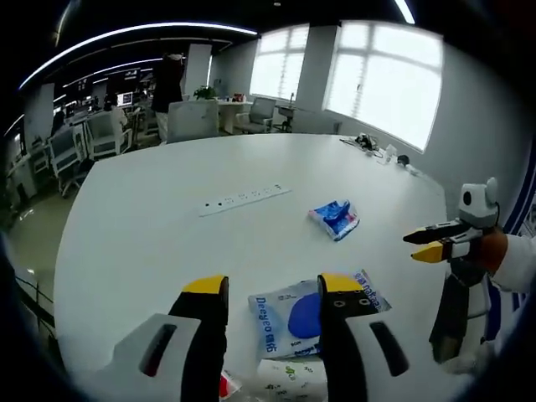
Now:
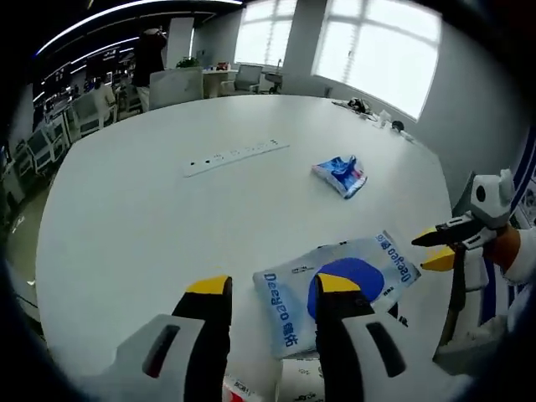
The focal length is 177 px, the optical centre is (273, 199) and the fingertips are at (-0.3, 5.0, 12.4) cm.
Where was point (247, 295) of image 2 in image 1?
[242, 311]
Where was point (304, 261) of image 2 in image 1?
[289, 291]
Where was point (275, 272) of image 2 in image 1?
[265, 297]
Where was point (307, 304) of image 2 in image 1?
[288, 323]
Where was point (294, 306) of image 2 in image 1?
[277, 322]
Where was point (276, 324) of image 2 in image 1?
[261, 334]
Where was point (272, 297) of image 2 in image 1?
[260, 314]
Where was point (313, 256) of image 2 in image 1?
[297, 288]
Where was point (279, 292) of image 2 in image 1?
[266, 311]
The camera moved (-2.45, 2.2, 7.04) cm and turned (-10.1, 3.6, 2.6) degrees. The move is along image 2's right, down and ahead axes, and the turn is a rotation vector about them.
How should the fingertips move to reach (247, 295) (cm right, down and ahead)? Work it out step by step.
Match in image 1: (242, 311)
Lens distortion: too large to triangulate
Depth by eye: about 18.3 cm
Right of the camera: about -3.0 cm
Down from the camera: about 11.1 cm
From the fingertips = (right, down, depth) - fingertips = (-3.0, 11.1, 18.3) - (-0.3, 5.0, 12.4) = (-2.7, 6.1, 5.9) cm
Would the fingertips close on that exact spot? no
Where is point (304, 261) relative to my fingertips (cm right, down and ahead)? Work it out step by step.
Match in image 1: (289, 291)
Lens distortion: small
Without the rotation = (289, 291) rotated by (10.1, -3.6, -2.6) degrees = (280, 254)
Disparity in x = 280 - 304 = -24 px
Pixels from centre = 280 - 273 = 7 px
Depth = (focal length * move right - pixels from centre * move ahead) / disparity = (177 * (-2.45) - 7 * 7.04) / (-24) = (-433.65 - 49.28) / (-24) = -482.93 / (-24) = 20.1 cm
Right of the camera: about 3.7 cm
Down from the camera: about 7.4 cm
From the fingertips = (right, down, depth) - fingertips = (3.7, 7.4, 20.1) - (-0.3, 5.0, 12.4) = (4.0, 2.4, 7.7) cm
Would the fingertips close on that exact spot? no
